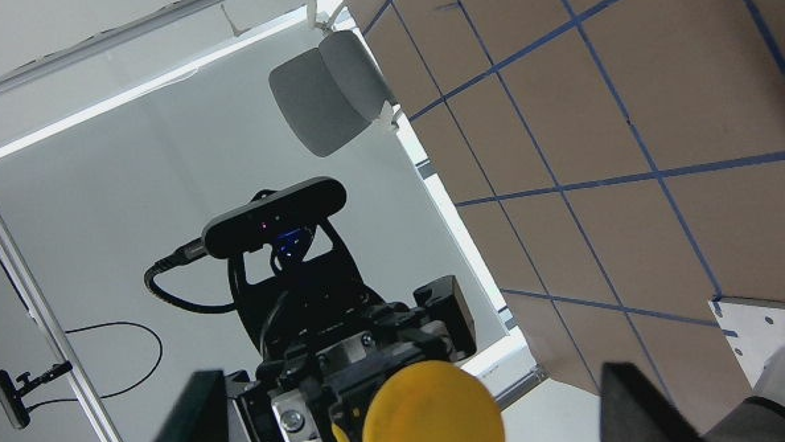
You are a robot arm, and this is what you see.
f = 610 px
What's the camera depth reading for the yellow cap near (434, 422)? Use a full sentence.
The distance between the lens and the yellow cap near (434, 422) is 17.3 centimetres.
How far above or below the gripper's pointing line does the yellow cap near (434, 422) sit in the in-hand camera? Use a full sentence.
In the end effector's frame, the yellow cap near (434, 422)'s up/down displacement from the approach line is 1.8 centimetres down.
